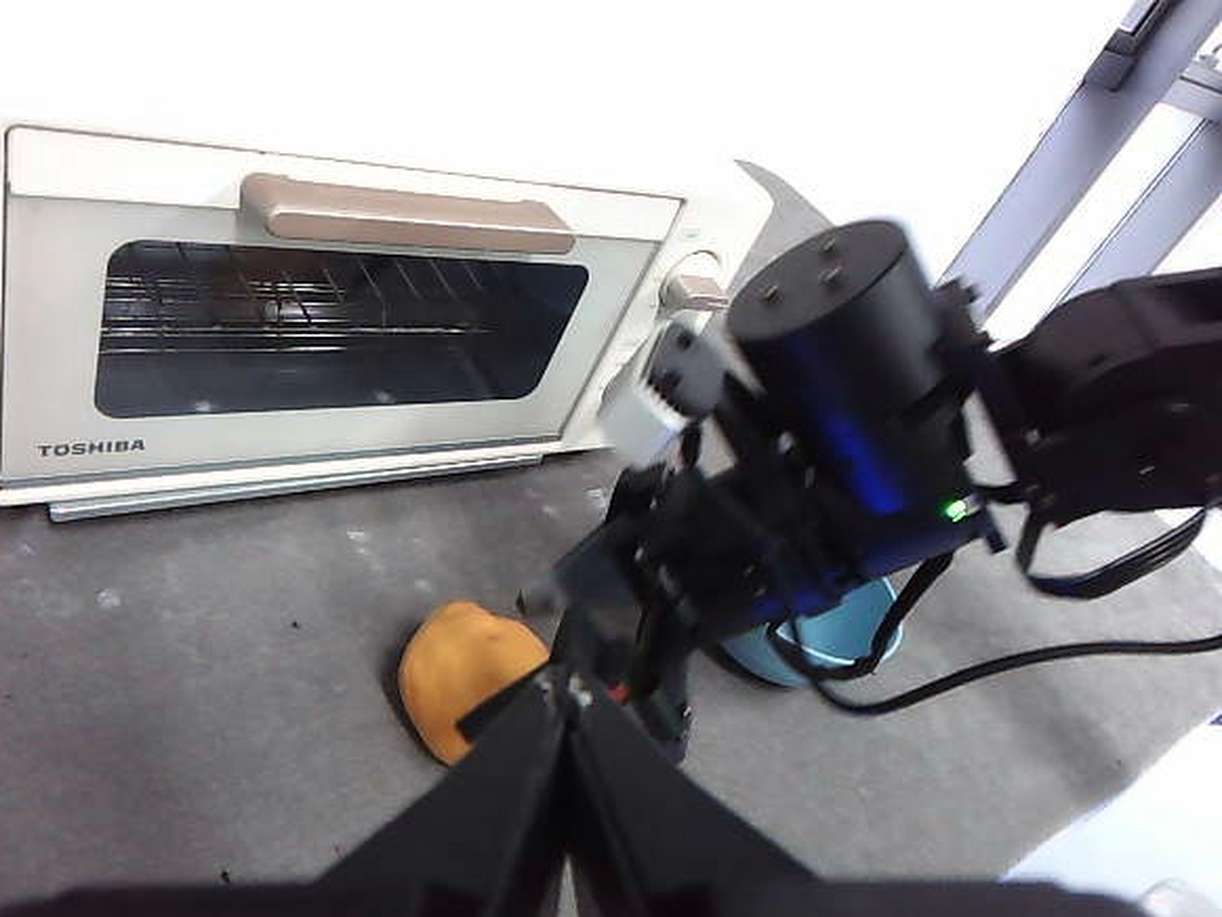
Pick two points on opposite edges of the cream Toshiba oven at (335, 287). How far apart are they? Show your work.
Physical span ≈ 20.4 cm
Edges: (335, 51), (335, 484)
Apparent span = 484 − 51 = 433 px
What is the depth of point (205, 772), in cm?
38.3
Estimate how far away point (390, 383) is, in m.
0.469
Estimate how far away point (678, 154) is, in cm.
48.2
